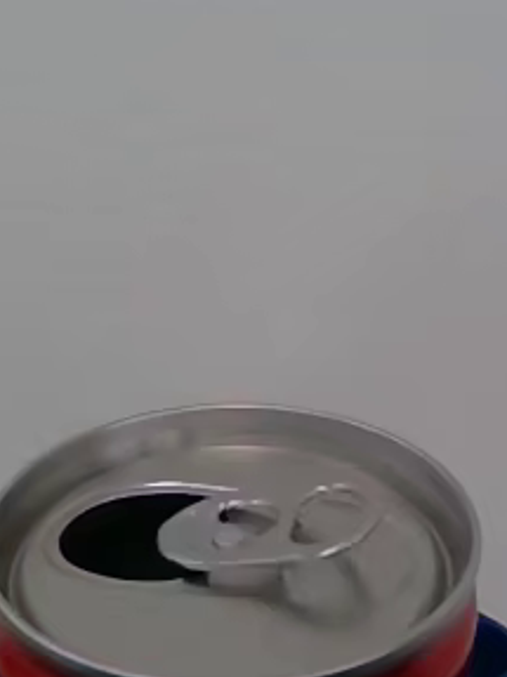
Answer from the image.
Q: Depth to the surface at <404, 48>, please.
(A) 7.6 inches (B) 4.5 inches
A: A
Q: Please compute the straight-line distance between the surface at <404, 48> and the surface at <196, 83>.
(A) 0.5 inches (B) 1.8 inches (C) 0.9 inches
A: B
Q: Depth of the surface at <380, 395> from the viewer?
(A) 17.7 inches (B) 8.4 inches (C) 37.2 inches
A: B
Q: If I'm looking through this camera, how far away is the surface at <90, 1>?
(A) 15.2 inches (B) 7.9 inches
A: B
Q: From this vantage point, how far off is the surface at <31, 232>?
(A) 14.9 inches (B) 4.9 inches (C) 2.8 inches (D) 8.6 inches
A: D
